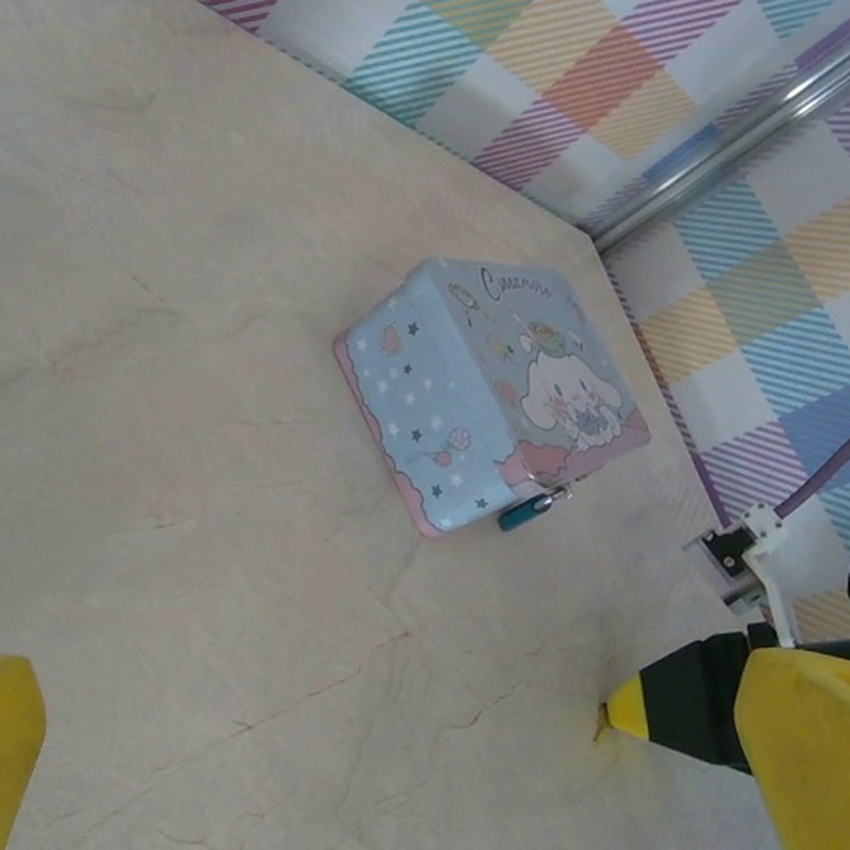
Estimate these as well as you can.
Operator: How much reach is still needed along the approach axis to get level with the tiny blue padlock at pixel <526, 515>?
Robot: Still 28.4 centimetres.
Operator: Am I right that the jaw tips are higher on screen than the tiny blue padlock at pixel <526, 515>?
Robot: No.
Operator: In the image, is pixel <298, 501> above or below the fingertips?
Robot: Pixel <298, 501> appears above the fingertips in the image.
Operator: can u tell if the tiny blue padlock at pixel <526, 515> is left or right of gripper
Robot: The tiny blue padlock at pixel <526, 515>? right.
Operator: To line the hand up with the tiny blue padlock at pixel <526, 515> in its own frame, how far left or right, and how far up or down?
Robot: Move 8.6 centimetres right and 15.9 centimetres down.
